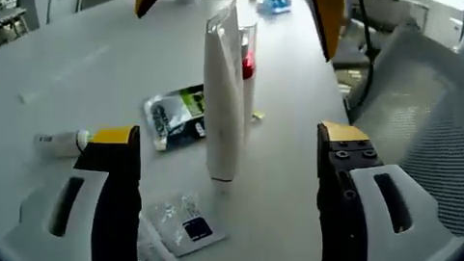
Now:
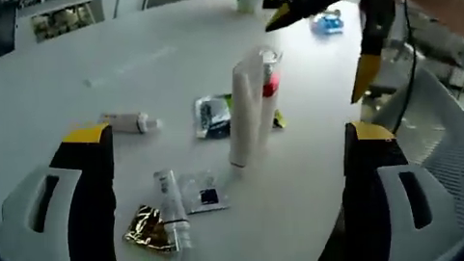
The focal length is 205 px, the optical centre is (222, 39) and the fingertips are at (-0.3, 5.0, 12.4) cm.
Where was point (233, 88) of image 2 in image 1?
[207, 64]
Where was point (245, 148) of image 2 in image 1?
[232, 154]
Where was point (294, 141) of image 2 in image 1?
[277, 137]
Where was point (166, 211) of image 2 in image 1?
out of view
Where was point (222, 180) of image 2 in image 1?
[206, 203]
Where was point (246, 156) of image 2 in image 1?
[234, 165]
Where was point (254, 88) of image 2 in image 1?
[234, 59]
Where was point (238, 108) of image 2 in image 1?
[218, 94]
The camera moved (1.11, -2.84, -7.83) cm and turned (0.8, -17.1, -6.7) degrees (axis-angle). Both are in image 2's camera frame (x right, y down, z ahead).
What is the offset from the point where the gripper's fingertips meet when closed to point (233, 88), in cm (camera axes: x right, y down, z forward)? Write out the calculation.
In image 1: (207, 64)
Lens distortion: small
Without the rotation = (207, 64) rotated by (-0.8, 17.1, 6.7) degrees = (266, 69)
Disparity in x = 266 − 233 = 33 px
Pixels from centre = 266 − 222 = 44 px
Depth = (focal length × move right − pixels from centre × move ahead) ÷ disparity = (205 × 1.11 − 44 × (-7.83)) ÷ 33 = (227.55 − (-344.52)) ÷ 33 = 572.07 ÷ 33 = 17.3 cm
Right of the camera = (x − centre x) × depth ÷ focal length = (233 − 222) × 17.3 ÷ 205 = 0.9 cm
Down from the camera = (y − centre y) × depth ÷ focal length = (88 − 39) × 17.3 ÷ 205 = 4.1 cm
Offset = (right, down, depth) − fingertips = (0.9, 4.1, 17.3) − (-0.3, 5.0, 12.4) = (1.2, -0.9, 4.9) cm
Between the fingers? no
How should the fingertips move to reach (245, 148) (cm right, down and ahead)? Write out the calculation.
In image 1: (232, 154)
Lens distortion: too large to triangulate
Depth by eye ≈ 21.3 cm
Right of the camera ≈ 2.6 cm
Down from the camera ≈ 12.7 cm
Offset = (right, down, depth) − fingertips = (2.6, 12.7, 21.3) − (-0.3, 5.0, 12.4) = (2.9, 7.7, 8.9) cm
Between the fingers? no
